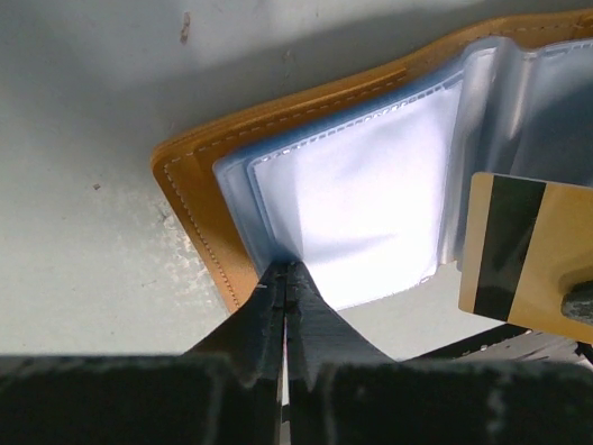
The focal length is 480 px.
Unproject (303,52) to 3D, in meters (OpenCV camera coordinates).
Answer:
(0.002, -0.036, 0.100)

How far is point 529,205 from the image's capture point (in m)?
0.134

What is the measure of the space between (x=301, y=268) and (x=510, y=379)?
0.103 meters

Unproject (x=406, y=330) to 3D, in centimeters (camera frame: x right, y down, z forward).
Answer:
(5.4, 5.3, 24.0)

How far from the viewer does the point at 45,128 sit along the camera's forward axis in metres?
0.093

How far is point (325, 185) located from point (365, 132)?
0.67 inches

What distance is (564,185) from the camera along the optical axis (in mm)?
124

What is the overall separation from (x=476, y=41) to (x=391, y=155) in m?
0.032

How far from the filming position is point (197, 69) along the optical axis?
95 mm

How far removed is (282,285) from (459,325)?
0.173 meters

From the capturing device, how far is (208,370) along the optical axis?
0.034 m

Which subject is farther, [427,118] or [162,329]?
[162,329]

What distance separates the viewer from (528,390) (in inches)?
1.30

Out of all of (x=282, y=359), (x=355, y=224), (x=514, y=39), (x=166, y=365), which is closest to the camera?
(x=166, y=365)

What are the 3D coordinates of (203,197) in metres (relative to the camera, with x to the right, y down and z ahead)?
(-0.022, -0.006, 0.116)

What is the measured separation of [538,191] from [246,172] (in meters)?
0.079

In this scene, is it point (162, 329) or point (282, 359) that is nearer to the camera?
point (282, 359)

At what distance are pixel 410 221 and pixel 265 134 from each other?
5.8 cm

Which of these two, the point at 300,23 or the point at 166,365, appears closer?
the point at 166,365

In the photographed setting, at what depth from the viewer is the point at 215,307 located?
0.164 metres

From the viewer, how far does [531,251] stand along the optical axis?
148 mm

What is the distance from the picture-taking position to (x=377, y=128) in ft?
0.366

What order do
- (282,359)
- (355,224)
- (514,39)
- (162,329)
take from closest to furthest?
1. (282,359)
2. (514,39)
3. (355,224)
4. (162,329)
